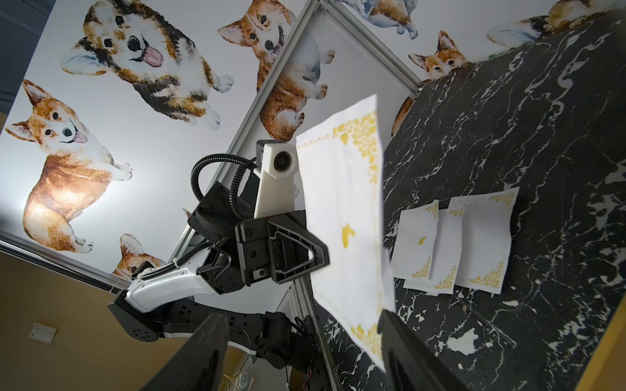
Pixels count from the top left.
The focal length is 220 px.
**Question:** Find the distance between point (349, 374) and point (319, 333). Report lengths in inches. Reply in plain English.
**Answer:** It's about 5.3 inches.

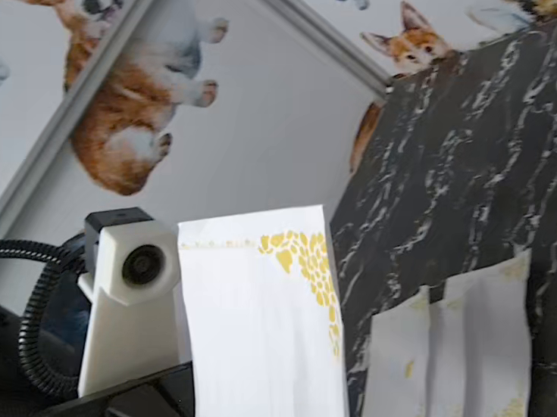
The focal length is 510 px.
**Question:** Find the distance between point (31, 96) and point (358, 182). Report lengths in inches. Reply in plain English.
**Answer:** It's about 19.4 inches.

